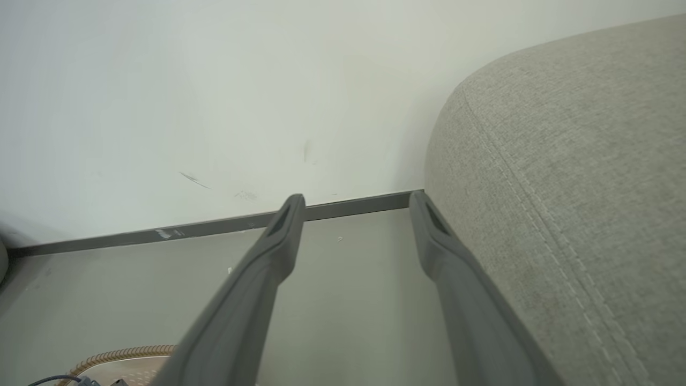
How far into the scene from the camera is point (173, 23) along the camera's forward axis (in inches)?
13.62

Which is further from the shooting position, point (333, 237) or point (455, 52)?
point (333, 237)

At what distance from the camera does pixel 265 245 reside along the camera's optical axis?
0.274 ft

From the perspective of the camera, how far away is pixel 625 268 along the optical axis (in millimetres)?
99

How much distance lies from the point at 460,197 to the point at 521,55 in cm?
14.0

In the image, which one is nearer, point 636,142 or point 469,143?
point 636,142

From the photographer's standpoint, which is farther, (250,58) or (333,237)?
(333,237)

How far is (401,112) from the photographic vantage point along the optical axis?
424 mm

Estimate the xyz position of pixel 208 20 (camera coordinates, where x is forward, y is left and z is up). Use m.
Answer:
(0.342, 0.177, 0.222)

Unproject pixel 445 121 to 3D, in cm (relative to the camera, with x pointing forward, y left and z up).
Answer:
(25.5, -9.6, 6.6)

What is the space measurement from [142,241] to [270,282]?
83.8 centimetres

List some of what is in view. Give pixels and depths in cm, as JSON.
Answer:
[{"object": "pale wall", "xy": [214, 106], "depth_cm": 43.1}, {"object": "dark skirting strip", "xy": [214, 228], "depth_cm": 66.0}]

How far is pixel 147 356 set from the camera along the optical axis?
32.7 cm

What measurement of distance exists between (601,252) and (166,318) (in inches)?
26.50

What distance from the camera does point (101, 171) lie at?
548mm

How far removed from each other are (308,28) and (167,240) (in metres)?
0.655

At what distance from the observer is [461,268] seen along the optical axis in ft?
0.246

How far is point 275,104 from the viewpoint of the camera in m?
0.424
